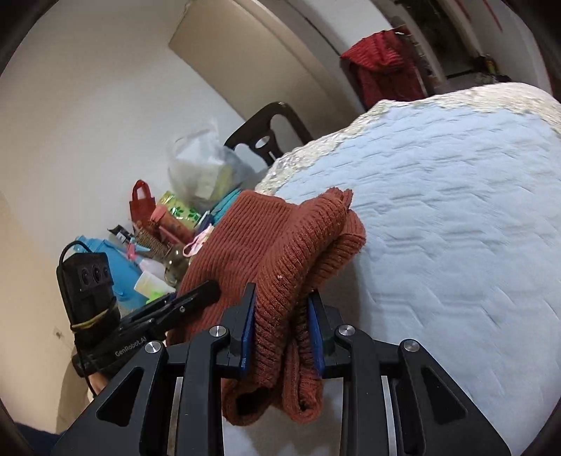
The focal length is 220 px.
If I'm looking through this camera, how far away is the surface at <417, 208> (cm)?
19.2 centimeters or so.

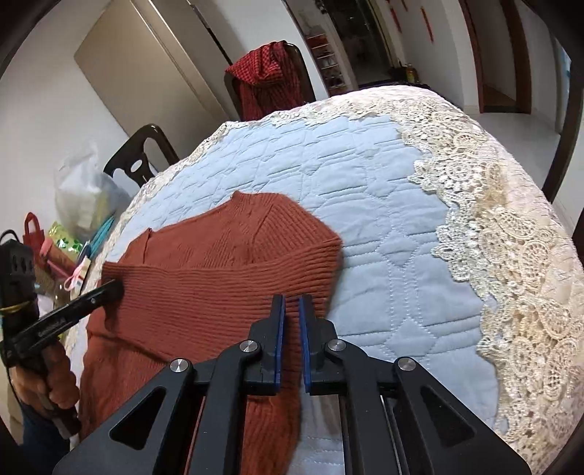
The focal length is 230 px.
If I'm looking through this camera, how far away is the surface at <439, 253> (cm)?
11.6 centimeters or so.

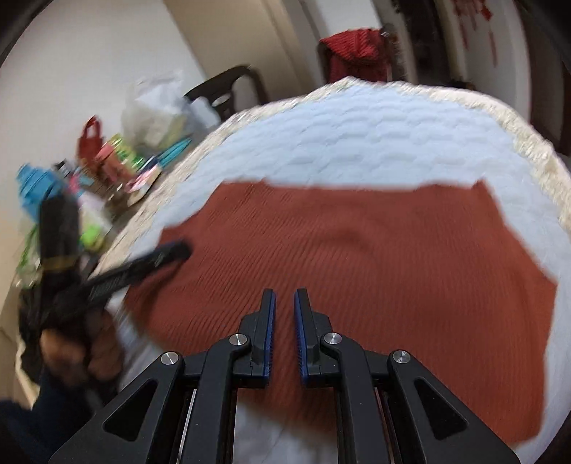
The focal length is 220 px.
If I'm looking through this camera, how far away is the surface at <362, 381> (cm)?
5.3 centimeters or so.

